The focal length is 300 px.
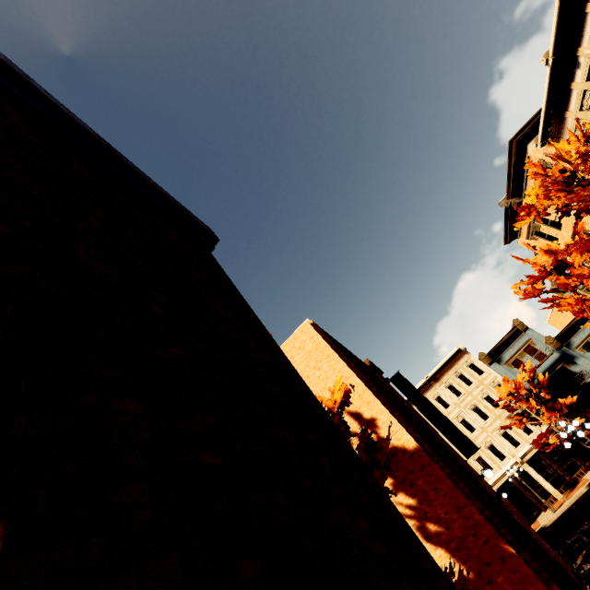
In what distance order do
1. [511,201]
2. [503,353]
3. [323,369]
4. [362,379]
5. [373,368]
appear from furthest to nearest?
[503,353] → [511,201] → [373,368] → [323,369] → [362,379]

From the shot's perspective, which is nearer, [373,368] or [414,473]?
[414,473]

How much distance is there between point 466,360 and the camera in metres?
32.0

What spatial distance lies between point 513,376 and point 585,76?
2479cm

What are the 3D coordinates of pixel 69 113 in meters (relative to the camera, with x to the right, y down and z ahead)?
(-3.26, -2.62, 4.27)

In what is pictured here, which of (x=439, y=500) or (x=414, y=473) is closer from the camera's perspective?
(x=439, y=500)

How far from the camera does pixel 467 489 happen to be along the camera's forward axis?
787cm

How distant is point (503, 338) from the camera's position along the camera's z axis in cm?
3039

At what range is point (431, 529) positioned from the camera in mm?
7719

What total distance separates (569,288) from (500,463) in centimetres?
1864

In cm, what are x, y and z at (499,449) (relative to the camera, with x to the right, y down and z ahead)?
(1909, 1444, 2758)

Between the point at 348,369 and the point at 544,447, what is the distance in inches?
1009

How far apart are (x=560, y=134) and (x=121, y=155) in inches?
909

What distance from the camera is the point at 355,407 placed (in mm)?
10102

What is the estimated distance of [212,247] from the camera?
19.9 ft

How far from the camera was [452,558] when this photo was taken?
7297mm

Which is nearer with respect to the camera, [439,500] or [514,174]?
[439,500]

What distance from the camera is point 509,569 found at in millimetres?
6746

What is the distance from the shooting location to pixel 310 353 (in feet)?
39.2

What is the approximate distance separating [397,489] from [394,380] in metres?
9.12

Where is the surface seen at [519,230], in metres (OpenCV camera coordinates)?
(19.26, -5.50, 25.31)

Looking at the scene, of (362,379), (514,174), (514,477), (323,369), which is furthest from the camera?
(514,477)

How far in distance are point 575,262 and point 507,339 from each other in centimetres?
1536
